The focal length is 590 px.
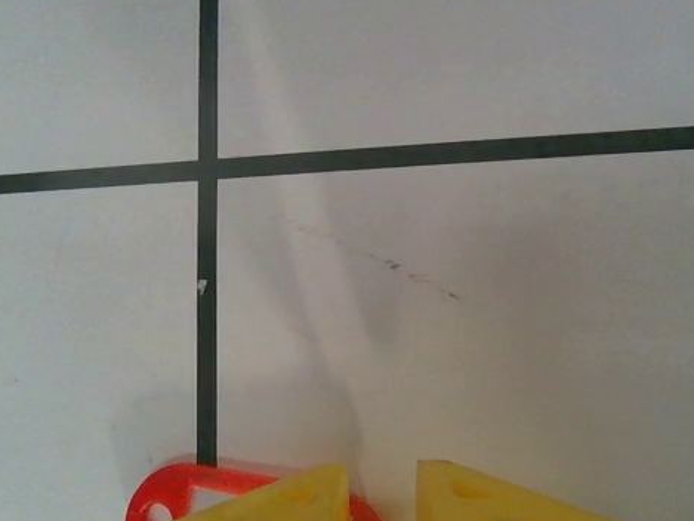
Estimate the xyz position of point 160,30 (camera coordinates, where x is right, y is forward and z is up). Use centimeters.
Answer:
(-3.7, 11.8, 4.6)

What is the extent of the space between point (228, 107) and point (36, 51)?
0.147ft

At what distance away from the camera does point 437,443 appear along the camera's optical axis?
98 millimetres

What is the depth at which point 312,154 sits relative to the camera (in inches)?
4.29

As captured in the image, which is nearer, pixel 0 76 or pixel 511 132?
pixel 511 132

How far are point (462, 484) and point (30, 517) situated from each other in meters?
0.084

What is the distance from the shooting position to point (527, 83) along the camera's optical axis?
0.103m

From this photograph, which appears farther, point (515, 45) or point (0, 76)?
point (0, 76)

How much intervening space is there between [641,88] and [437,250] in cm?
4.5

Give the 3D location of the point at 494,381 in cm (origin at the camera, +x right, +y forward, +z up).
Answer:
(2.5, 9.8, -2.0)

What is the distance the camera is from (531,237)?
0.326ft

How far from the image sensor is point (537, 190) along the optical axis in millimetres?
100

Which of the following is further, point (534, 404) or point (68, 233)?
point (68, 233)

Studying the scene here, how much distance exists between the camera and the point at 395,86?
0.352ft

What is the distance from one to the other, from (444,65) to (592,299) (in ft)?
0.160

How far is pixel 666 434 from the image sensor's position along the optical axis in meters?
0.091

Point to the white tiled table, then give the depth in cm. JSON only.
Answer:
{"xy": [517, 48], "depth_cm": 10.4}

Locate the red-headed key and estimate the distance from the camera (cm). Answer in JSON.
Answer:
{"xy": [170, 496], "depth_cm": 10.5}

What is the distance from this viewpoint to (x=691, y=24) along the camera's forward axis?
0.098 metres
